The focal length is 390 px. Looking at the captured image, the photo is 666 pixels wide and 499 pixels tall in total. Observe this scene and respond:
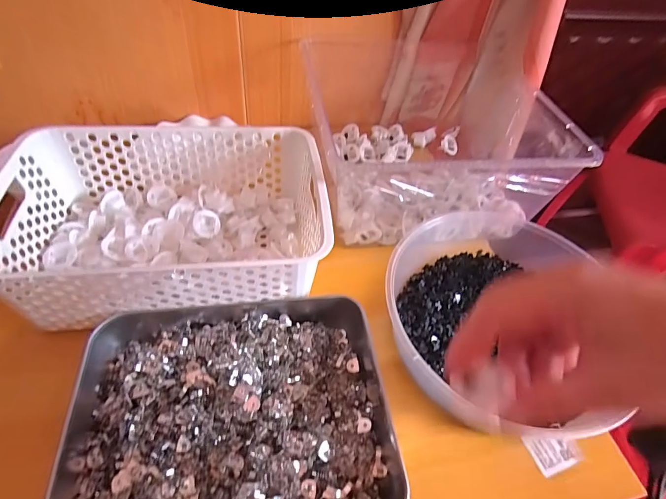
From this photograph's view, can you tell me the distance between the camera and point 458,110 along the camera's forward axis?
0.680 metres

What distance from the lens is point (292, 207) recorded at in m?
0.517

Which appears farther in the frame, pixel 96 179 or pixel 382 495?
pixel 96 179

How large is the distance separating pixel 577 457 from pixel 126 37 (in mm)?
711

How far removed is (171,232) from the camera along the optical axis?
44.8 centimetres

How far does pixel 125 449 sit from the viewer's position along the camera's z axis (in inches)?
12.41

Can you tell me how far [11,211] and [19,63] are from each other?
0.930 feet

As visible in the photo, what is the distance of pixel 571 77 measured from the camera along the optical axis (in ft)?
3.144

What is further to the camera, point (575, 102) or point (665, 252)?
point (575, 102)

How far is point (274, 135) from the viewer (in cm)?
46.9

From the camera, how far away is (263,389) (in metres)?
0.355

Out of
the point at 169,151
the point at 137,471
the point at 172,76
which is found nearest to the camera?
the point at 137,471

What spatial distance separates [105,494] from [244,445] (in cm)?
10.5

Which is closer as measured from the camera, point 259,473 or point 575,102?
point 259,473

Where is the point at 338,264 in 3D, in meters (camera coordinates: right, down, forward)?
(0.007, 0.019, 0.503)

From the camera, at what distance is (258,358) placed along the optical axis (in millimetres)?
364

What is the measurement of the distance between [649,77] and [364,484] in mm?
1249

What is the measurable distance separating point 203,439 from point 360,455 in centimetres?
13.3

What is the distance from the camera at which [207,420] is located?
13.18 inches

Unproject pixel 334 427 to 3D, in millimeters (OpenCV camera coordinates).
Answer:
(1, 154, 341)

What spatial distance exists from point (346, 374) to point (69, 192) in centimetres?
38.6

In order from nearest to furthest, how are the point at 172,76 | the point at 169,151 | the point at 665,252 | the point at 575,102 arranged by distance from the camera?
the point at 169,151 < the point at 172,76 < the point at 665,252 < the point at 575,102

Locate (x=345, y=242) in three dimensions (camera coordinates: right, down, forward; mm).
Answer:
(15, -8, 502)
